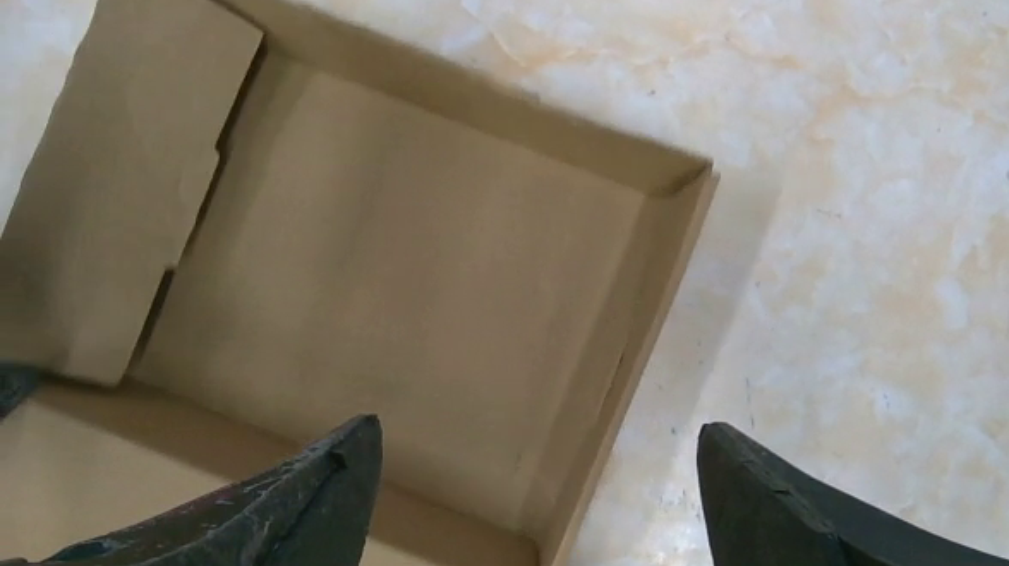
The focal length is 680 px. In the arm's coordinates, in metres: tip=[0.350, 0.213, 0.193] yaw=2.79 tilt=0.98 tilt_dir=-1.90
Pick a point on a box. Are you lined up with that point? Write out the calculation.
Box: at (287, 223)
Going straight down, the gripper lands at: (543, 430)
Offset right in the picture ≈ -0.127 m
Offset up in the picture ≈ 0.099 m
Picture right, in the arm's axes = (cos(yaw), sin(yaw)) = (cos(2.79), sin(2.79)) = (-0.939, 0.344)
Picture up, in the arm's axes = (-sin(yaw), cos(yaw)) = (-0.344, -0.939)
Move = offset right × picture right + offset up × picture up = -0.127 × (-0.939, 0.344) + 0.099 × (-0.344, -0.939) = (0.085, -0.137) m
New position = tip + move = (0.350, 0.213) + (0.085, -0.137) = (0.435, 0.076) m
Length of the move = √(0.085² + (-0.137)²) = 0.161 m
Lined up (within 0.02 m)? 0.161 ≥ 0.02, so no
